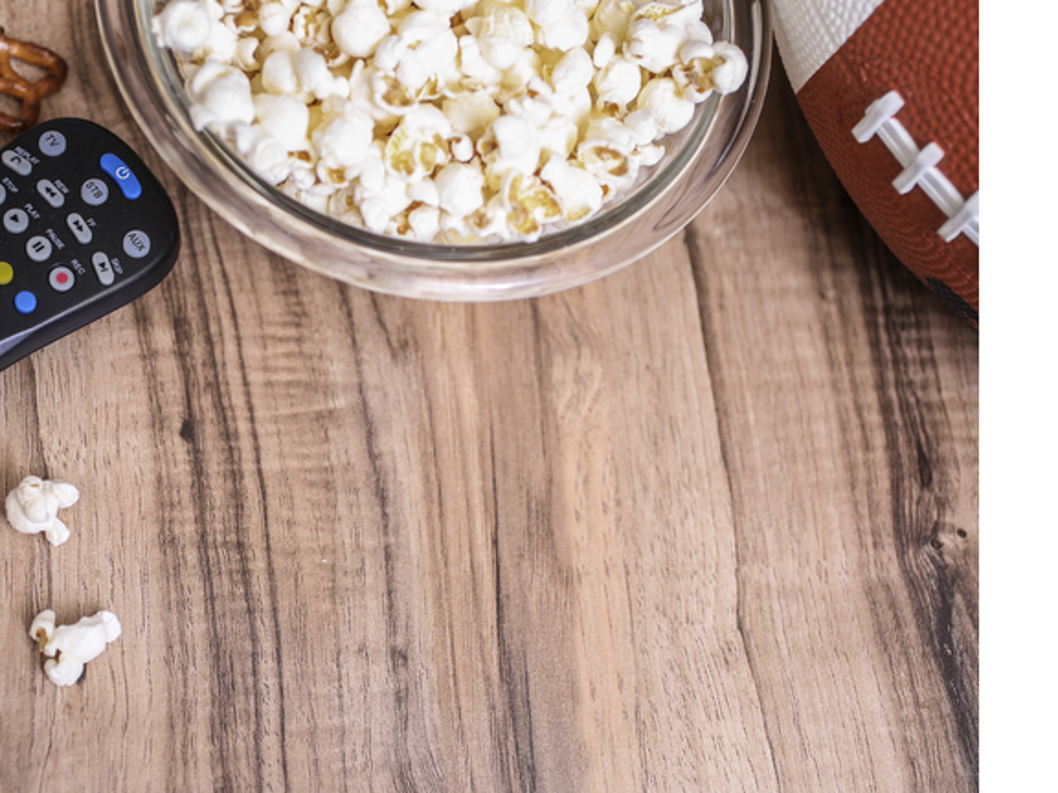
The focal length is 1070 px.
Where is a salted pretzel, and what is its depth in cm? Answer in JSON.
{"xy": [4, 79], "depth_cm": 37.1}
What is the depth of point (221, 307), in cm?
38.1
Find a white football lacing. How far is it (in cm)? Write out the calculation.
Position in the image: (921, 169)
Edge pixels: (869, 105), (979, 246)
Size in the image = √((979 - 869)² + (246 - 105)²) = 179 px
Real size ≈ 5.8 cm
Depth = focal length · real size / size in the image = 1070 · 5.8 / 179 = 34.7 cm
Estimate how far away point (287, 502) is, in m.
0.373
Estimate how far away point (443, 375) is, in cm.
38.8
